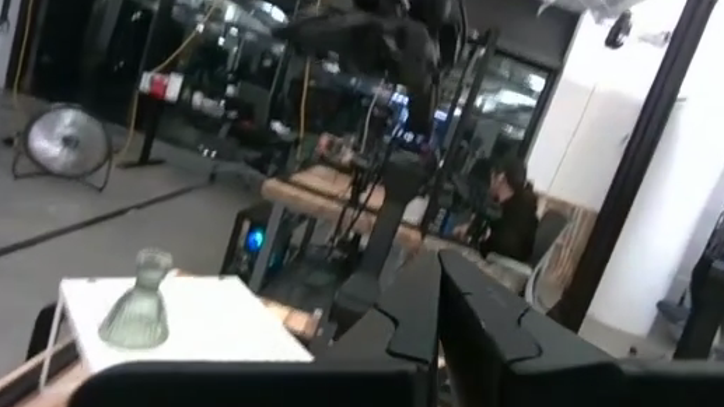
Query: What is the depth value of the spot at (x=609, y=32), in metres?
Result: 3.38m
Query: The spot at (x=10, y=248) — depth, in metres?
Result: 2.36m
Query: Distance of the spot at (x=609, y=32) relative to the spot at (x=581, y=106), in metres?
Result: 0.61m
